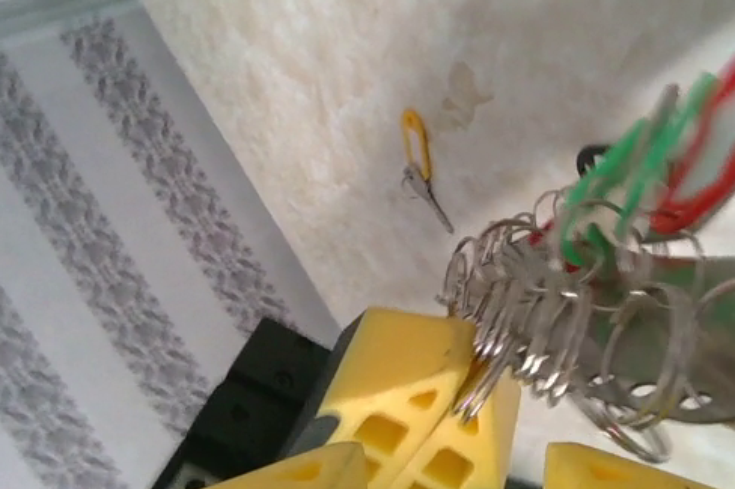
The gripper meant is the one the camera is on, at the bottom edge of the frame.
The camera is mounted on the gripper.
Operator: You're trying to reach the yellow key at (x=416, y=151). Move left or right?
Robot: left
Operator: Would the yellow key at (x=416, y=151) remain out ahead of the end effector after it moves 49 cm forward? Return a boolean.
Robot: false
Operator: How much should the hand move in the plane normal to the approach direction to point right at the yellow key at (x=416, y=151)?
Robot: 2.2 cm left, 3.6 cm down
